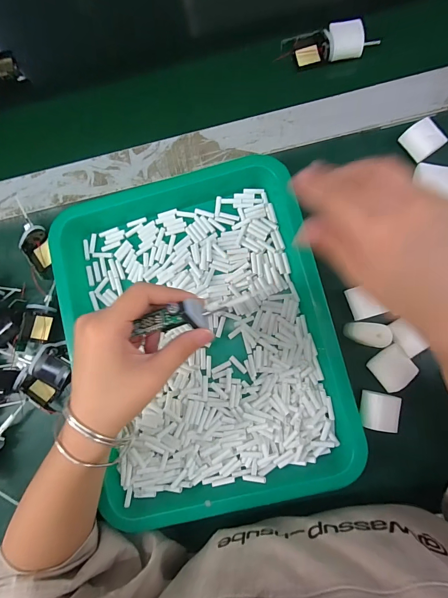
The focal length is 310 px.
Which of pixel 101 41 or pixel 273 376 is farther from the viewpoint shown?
pixel 101 41

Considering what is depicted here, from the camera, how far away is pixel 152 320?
213 mm

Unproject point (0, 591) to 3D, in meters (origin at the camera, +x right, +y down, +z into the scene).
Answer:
(-0.170, 0.223, 0.237)

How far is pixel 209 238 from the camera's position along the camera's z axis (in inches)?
13.33

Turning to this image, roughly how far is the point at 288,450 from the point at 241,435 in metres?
0.047

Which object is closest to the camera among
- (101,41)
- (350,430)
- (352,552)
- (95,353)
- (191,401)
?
(95,353)

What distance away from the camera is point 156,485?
0.314m

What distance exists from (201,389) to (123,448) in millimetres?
100

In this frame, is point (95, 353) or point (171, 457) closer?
point (95, 353)

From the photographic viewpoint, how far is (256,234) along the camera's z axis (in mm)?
329

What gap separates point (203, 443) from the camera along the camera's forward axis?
31.6 cm

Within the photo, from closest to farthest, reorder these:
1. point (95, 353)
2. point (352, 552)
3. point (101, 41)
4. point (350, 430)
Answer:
1. point (95, 353)
2. point (352, 552)
3. point (350, 430)
4. point (101, 41)

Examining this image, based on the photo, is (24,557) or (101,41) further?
(101,41)

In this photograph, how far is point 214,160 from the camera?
0.355 metres

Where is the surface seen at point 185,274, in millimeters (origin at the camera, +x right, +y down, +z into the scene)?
(-42, -26, 335)

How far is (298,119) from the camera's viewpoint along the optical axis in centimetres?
34.9

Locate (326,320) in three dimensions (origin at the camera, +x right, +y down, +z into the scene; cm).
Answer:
(9.9, 2.1, 30.1)

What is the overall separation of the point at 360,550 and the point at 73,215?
1.269 feet

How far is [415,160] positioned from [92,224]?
0.352m

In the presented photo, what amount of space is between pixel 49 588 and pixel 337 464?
252mm

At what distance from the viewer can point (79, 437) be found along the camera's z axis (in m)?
0.213

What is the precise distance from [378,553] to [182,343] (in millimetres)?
200

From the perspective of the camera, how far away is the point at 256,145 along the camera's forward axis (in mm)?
350
